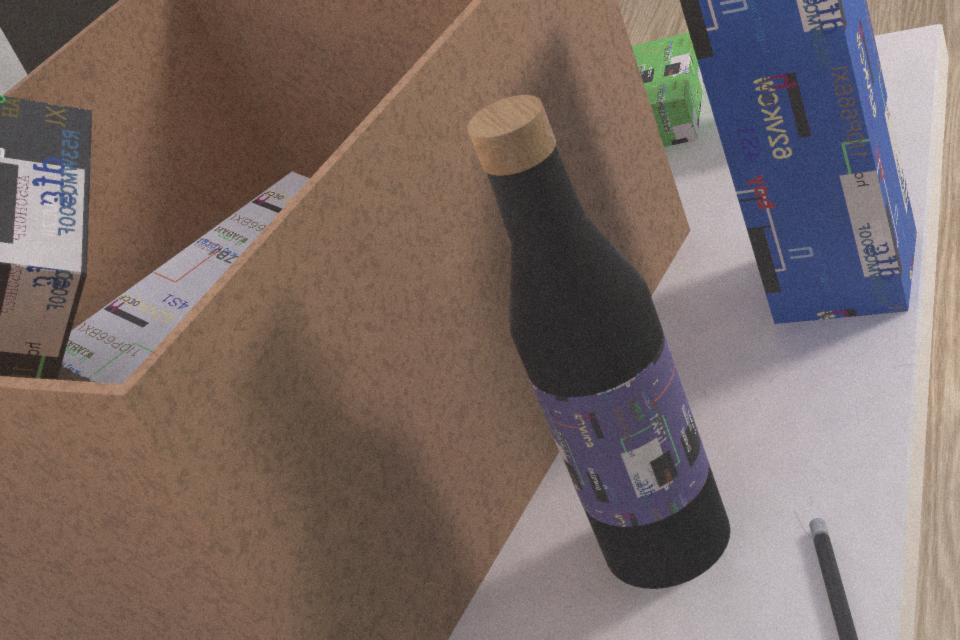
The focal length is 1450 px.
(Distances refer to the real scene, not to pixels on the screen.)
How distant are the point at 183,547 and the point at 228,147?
0.457 m

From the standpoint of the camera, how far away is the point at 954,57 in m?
2.228

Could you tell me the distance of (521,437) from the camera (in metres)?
0.722

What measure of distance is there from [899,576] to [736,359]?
180 millimetres

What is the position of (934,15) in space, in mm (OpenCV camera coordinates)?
(737, -494, 2356)

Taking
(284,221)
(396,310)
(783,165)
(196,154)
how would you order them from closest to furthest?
(284,221), (396,310), (783,165), (196,154)

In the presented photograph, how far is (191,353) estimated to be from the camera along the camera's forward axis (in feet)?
1.741

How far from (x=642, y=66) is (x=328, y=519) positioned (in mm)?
508

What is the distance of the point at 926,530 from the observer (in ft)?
4.899

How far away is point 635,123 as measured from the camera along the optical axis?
815 mm

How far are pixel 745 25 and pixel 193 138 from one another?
0.407 metres

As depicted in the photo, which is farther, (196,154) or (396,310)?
(196,154)

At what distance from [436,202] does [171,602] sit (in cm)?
20.9

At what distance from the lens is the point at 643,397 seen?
0.595 meters

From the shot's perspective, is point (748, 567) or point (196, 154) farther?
point (196, 154)

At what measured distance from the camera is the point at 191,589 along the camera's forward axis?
577 mm

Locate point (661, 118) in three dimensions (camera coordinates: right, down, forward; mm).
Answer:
(119, -133, 956)

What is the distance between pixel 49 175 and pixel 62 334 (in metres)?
0.071

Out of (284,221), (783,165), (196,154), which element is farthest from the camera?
(196,154)

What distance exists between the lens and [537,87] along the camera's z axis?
2.386 ft

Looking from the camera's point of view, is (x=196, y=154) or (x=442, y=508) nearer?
(x=442, y=508)

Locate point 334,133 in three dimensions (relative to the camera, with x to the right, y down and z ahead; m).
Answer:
(-0.096, -0.123, 0.955)

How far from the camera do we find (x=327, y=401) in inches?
23.46
